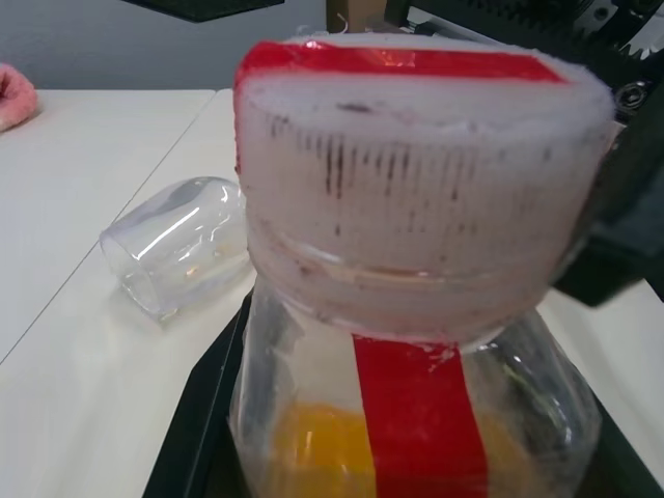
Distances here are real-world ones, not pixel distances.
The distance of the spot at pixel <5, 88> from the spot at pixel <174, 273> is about 51.9 cm.
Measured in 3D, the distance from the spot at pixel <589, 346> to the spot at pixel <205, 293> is 23.5 cm.
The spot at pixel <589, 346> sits 23.4 cm from the camera.
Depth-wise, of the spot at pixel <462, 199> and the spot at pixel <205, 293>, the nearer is the spot at pixel <462, 199>.
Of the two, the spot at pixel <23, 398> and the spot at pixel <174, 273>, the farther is the spot at pixel <174, 273>.
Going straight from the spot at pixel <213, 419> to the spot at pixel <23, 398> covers 22.1 cm.
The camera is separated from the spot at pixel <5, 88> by 56.0 cm.
